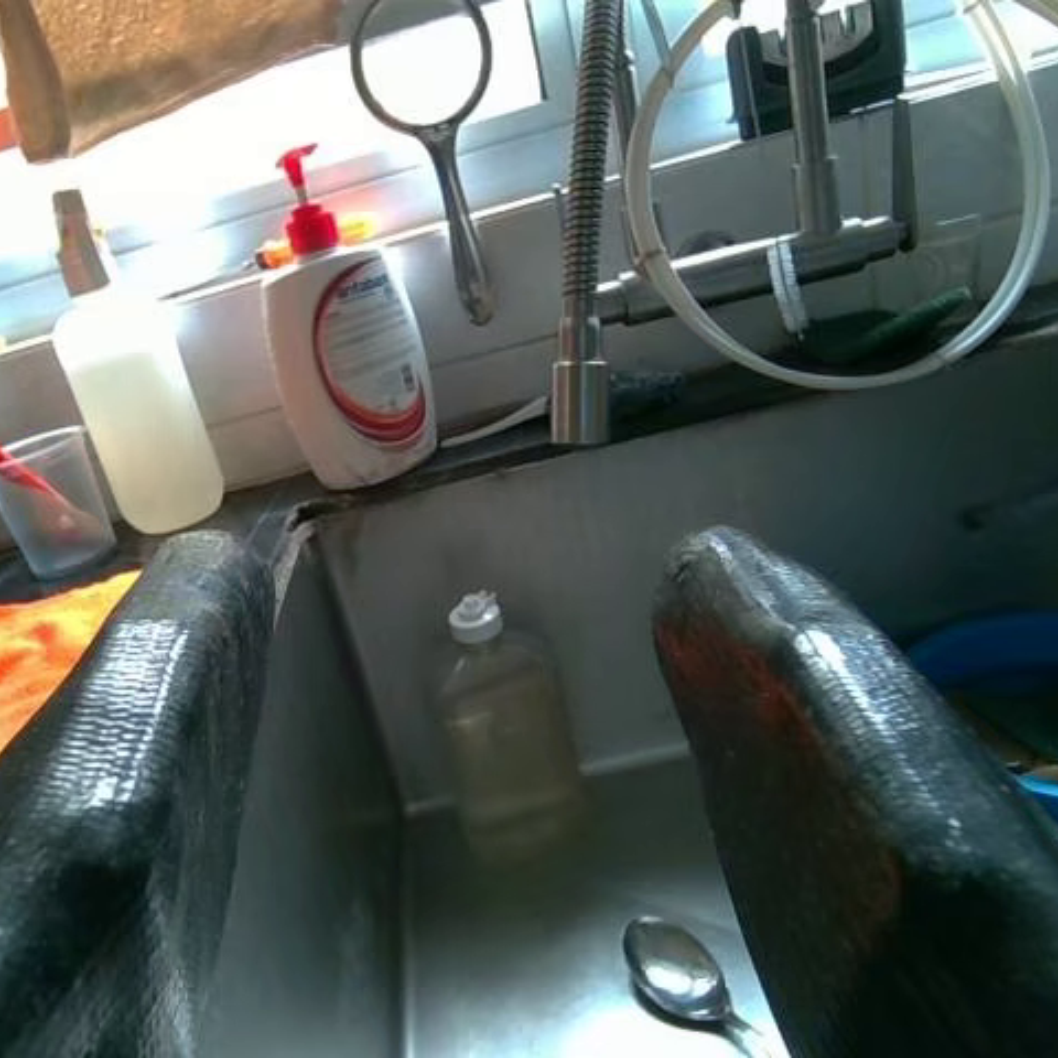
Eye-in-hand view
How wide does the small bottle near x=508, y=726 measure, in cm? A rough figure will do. Around 7cm.
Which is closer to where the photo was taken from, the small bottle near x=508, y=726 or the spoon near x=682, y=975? The spoon.
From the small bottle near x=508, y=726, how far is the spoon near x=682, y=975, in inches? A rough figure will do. Around 6in.
